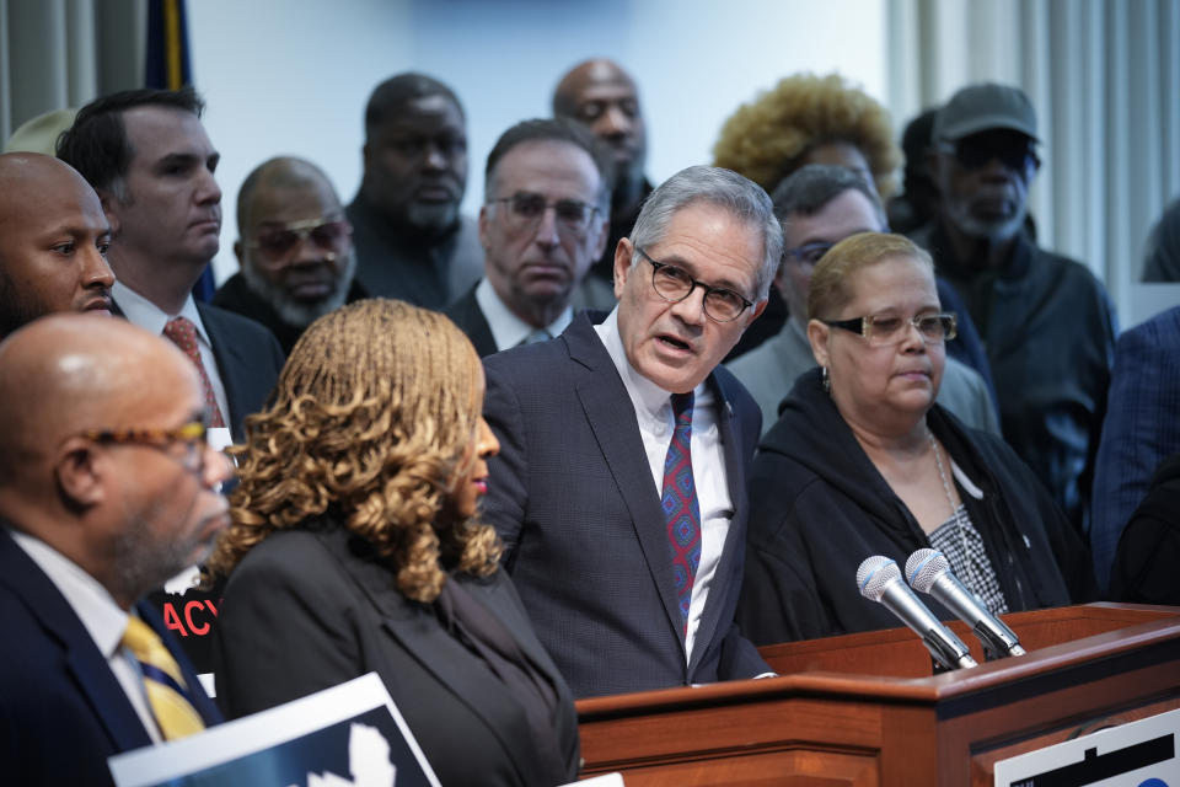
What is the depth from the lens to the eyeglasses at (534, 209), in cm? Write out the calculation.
Opposite edges: (489, 202), (597, 207)
Physical span across the view ≈ 27.1 cm
Span in the image = √((597 - 489)² + (207 - 202)²) = 108 px
Focal length ≈ 3000 px
Depth = focal length · physical span / span in the image = 3000 · 27.1 / 108 = 752.8 cm
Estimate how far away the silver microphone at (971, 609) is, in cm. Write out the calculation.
Opposite edges: (914, 551), (1011, 657)
Physical span across the view ≈ 23.1 cm
Span in the image = √((1011 - 914)² + (657 - 551)²) = 144 px
Depth = focal length · physical span / span in the image = 3000 · 23.1 / 144 = 481.2 cm
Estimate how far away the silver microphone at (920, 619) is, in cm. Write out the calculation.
Opposite edges: (864, 560), (956, 669)
Physical span across the view ≈ 22.1 cm
Span in the image = √((956 - 864)² + (669 - 560)²) = 143 px
Depth = focal length · physical span / span in the image = 3000 · 22.1 / 143 = 463.6 cm
